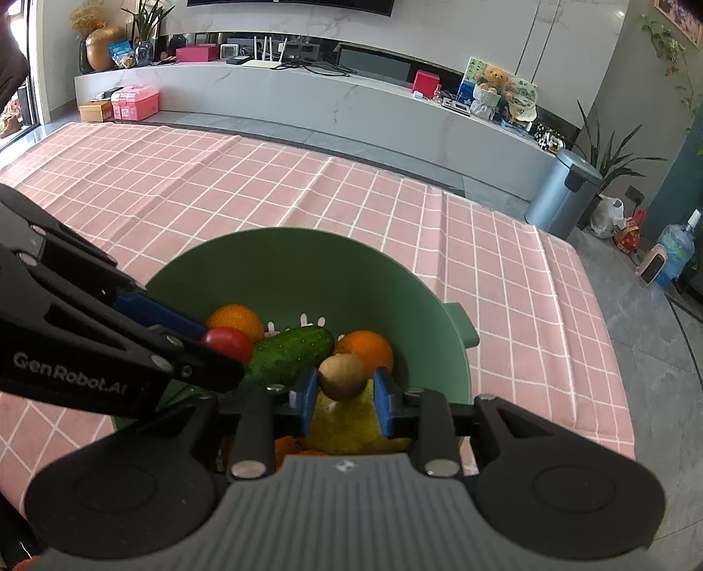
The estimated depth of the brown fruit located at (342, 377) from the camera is 5.8 in.
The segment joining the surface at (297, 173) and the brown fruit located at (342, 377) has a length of 14.0 in.
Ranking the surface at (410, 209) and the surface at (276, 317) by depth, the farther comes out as the surface at (410, 209).
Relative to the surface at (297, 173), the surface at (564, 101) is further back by 32.1 in.
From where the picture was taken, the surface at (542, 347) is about 11.8 in away.
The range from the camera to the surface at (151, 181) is 14.5 in.
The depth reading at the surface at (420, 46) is 50.9 in.
